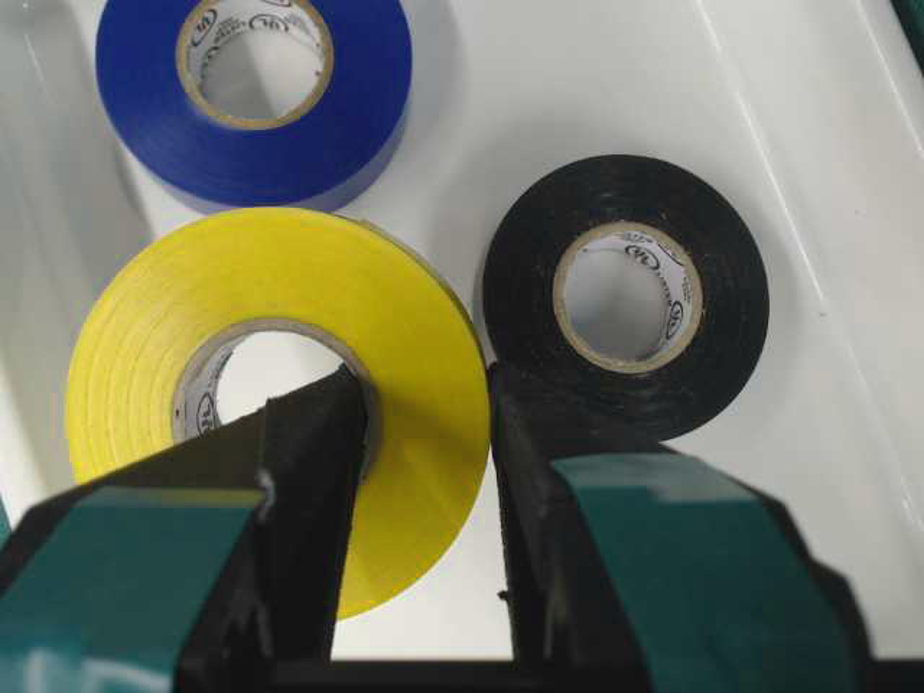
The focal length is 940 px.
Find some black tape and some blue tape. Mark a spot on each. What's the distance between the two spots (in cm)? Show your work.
Black tape: pixel (521, 288), depth ≈ 22.1 cm
Blue tape: pixel (360, 88), depth ≈ 22.5 cm
Offset across the image ≈ 6.2 cm
Depth offset = 22.5 − 22.1 = 0.4 cm
Straight-line distance = √(offset across the image² + depth offset²) = √(6.2² + 0.4²) = 6.2 cm
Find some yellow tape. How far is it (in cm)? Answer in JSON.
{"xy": [420, 332], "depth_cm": 14.1}
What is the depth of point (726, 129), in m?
0.253
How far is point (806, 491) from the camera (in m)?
0.242
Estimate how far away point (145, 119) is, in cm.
22.0
